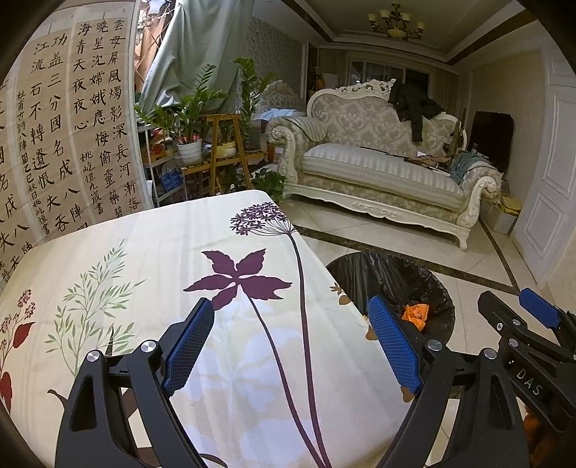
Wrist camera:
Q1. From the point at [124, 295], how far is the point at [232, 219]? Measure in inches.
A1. 9.4

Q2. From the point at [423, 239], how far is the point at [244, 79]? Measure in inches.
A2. 65.7

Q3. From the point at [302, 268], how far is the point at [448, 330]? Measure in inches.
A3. 10.9

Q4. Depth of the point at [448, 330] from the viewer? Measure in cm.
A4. 28.3

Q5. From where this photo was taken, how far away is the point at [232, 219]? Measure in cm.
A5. 40.7

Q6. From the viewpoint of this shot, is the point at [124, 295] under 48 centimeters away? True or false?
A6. True

